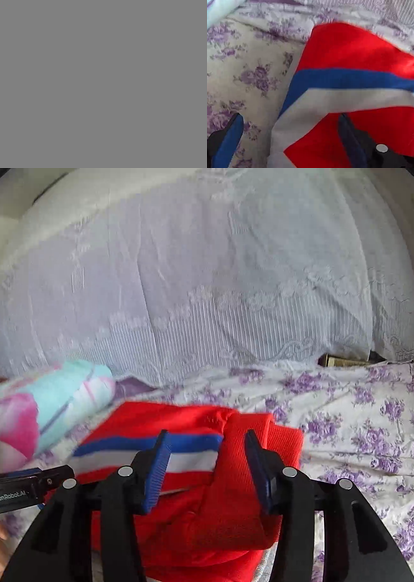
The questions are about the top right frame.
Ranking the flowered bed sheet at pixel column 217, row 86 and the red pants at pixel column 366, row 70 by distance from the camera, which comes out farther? flowered bed sheet
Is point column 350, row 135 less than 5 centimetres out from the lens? No.
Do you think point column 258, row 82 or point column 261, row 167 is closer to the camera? point column 261, row 167
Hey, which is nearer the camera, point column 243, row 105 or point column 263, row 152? point column 263, row 152
